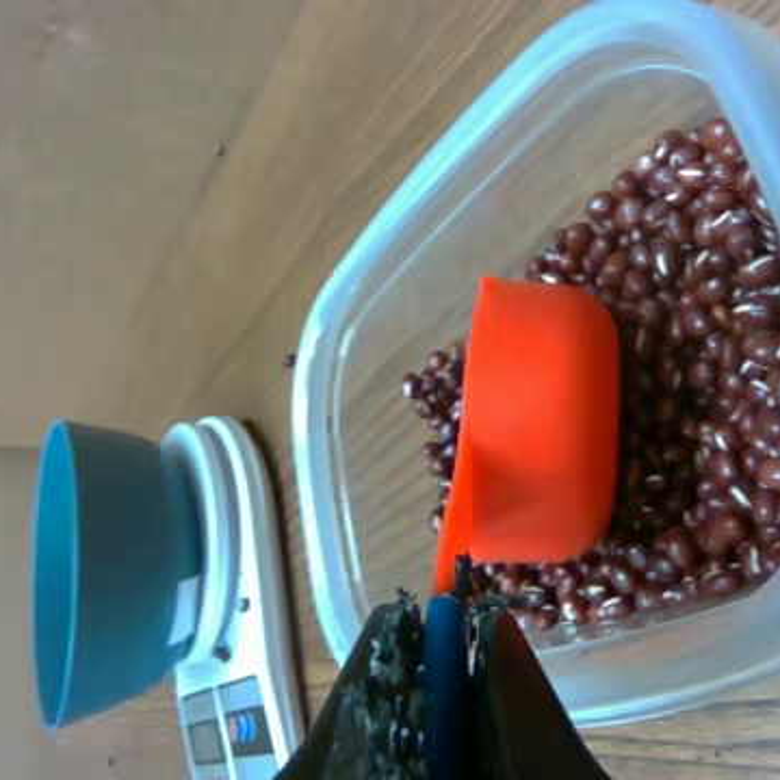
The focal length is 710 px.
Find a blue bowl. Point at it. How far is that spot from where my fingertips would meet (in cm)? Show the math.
Where the fingertips would meet: at (465, 645), depth ≈ 9.5 cm
Blue bowl: at (118, 538), depth ≈ 34.1 cm
Ahead = object depth - fingertip depth = 34.1 - 9.5 = 24.6 cm
Right of the fingertips ≈ -17.0 cm
Down from the fingertips ≈ 3.9 cm
Total distance = √(ahead² + right² + down²) = √(24.6² + (-17.0)² + 3.9²) = 30.2 cm
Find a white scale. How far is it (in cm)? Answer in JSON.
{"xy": [235, 674], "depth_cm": 37.9}
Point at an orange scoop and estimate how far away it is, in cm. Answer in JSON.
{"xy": [527, 512], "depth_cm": 13.5}
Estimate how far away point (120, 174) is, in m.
0.537
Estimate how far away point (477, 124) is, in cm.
14.7
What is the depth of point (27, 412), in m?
0.928
